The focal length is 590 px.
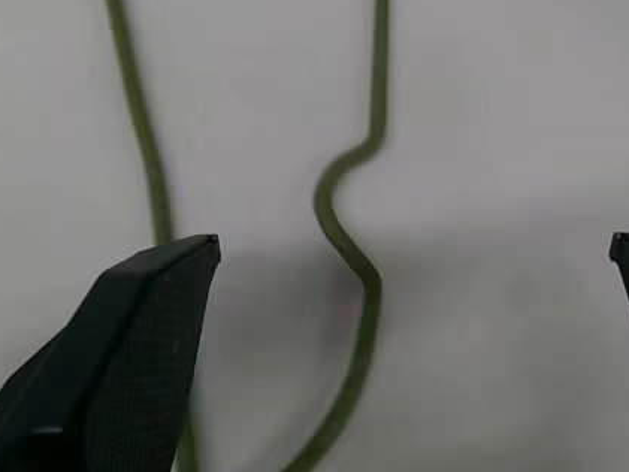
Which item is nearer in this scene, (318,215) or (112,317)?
(112,317)

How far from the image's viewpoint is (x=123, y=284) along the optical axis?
0.251 ft

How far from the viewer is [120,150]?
0.452 feet

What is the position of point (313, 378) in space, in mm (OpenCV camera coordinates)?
(0, 28, 121)

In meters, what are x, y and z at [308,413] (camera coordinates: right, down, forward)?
(-0.001, 0.034, 0.118)

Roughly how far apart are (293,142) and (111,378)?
0.282 feet

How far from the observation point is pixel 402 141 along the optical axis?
14.4 centimetres

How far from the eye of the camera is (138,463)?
0.071 meters

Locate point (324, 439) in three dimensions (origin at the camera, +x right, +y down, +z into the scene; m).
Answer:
(0.002, 0.039, 0.116)

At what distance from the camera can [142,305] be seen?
74 millimetres

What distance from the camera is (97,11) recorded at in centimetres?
15.1

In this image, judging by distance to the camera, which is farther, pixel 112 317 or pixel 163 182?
pixel 163 182

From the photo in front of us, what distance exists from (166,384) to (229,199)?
6.1 cm

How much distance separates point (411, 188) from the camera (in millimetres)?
139

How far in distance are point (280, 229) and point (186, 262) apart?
46 mm

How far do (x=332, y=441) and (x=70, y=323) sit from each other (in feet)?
0.204

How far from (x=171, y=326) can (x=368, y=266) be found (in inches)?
2.29

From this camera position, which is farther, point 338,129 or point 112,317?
point 338,129

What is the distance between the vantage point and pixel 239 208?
0.439 ft

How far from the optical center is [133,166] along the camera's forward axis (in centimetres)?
13.7
